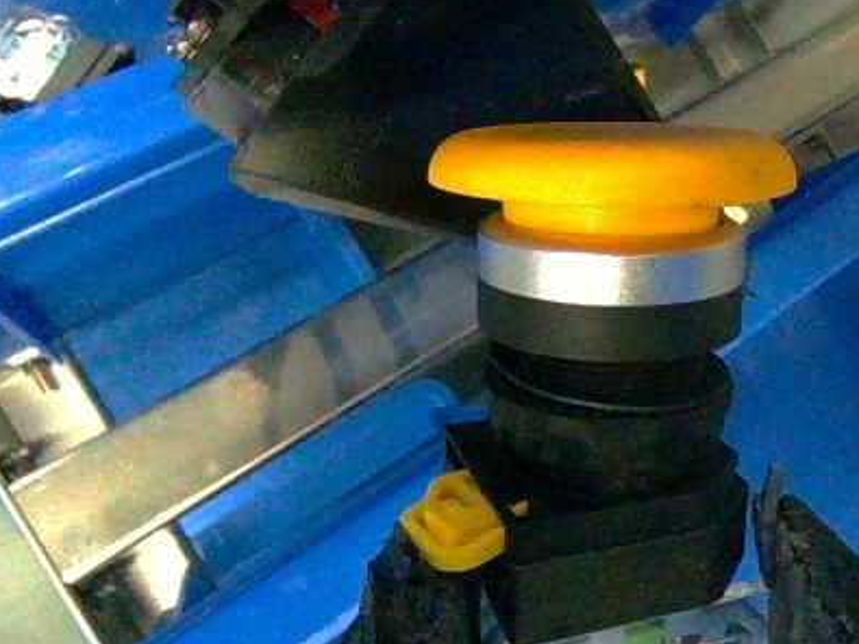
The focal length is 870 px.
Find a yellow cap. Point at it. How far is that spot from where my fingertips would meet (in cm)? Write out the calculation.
Where the fingertips would meet: pixel (618, 508), depth ≈ 10.0 cm
Yellow cap: pixel (581, 181), depth ≈ 7.7 cm
Forward = object depth - fingertip depth = 7.7 - 10.0 = -2.3 cm
Right of the fingertips ≈ -0.5 cm
Down from the fingertips ≈ -3.4 cm
Total distance = √(forward² + right² + down²) = √((-2.3)² + (-0.5)² + (-3.4)²) = 4.1 cm
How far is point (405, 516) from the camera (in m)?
0.084
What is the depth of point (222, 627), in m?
0.145
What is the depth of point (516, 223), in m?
0.084
